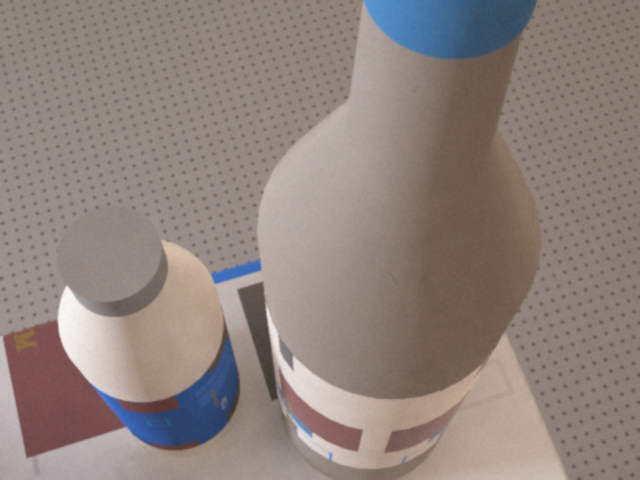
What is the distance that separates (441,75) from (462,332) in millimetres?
88

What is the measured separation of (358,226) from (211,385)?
0.497ft

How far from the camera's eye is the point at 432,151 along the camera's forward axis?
179 mm

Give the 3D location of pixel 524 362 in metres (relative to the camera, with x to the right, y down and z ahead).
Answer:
(0.307, 0.184, 1.384)

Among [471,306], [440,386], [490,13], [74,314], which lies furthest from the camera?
[74,314]

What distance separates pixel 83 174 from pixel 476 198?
137.6 centimetres

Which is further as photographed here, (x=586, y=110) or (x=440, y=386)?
(x=586, y=110)

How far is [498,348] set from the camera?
42.8cm

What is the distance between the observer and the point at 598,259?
145.4 cm

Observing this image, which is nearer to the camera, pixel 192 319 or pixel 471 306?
pixel 471 306

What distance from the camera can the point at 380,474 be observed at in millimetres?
380

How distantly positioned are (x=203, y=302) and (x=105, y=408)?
137mm

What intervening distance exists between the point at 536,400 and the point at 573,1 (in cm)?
74.1

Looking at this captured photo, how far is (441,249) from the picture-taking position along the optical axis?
0.676 ft

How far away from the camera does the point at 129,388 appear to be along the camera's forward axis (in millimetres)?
301

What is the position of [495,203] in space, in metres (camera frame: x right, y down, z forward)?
(0.040, -0.008, 0.208)

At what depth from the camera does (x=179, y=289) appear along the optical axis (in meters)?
0.290

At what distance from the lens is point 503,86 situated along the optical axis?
0.170 m

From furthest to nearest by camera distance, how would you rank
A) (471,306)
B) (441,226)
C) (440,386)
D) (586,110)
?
(586,110)
(440,386)
(471,306)
(441,226)

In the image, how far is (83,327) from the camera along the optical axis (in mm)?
288

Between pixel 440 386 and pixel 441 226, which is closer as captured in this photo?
pixel 441 226

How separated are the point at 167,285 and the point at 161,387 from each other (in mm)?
41

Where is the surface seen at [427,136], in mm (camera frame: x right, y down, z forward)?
(20, -20, 174)
